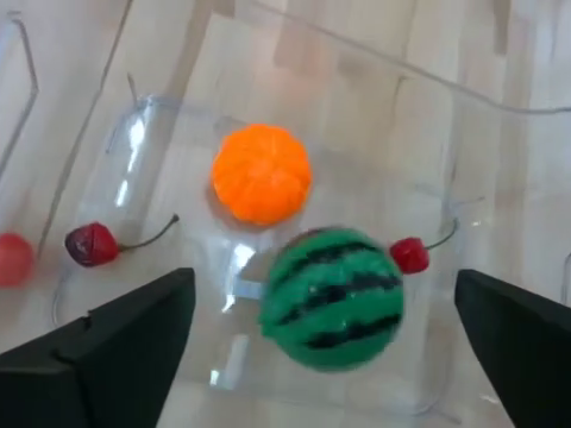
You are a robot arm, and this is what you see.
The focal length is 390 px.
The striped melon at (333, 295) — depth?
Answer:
0.162 m
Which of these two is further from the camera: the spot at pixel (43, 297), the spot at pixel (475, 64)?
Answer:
The spot at pixel (475, 64)
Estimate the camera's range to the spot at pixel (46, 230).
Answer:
0.207 m
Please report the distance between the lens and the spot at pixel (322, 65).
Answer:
0.287 m
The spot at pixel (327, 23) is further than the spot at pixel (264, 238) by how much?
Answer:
0.056 m
